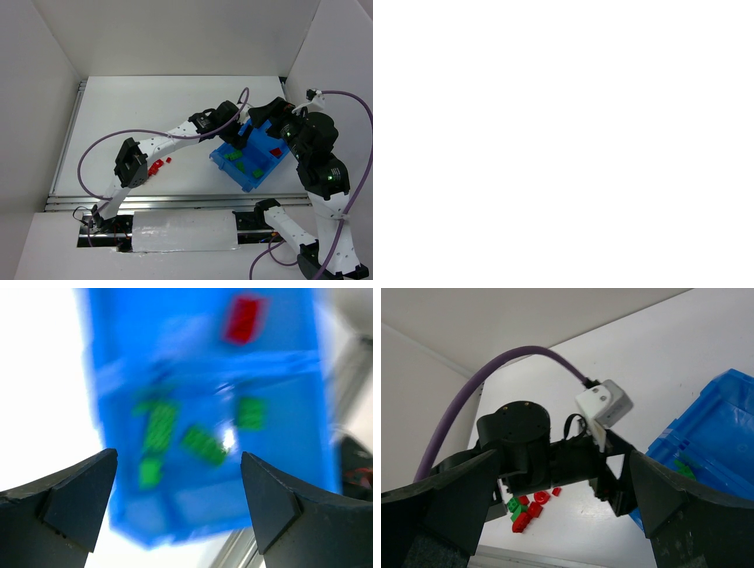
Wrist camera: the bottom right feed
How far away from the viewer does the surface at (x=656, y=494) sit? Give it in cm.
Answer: It's about 10.3 cm away.
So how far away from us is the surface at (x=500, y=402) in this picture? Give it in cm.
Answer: I'd say 91.8 cm.
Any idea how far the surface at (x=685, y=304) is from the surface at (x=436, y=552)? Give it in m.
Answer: I get 0.746 m.
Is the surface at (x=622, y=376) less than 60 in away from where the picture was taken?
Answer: yes
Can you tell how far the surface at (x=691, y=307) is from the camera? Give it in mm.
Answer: 604 mm, roughly.
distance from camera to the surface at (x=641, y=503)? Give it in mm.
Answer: That's 125 mm.
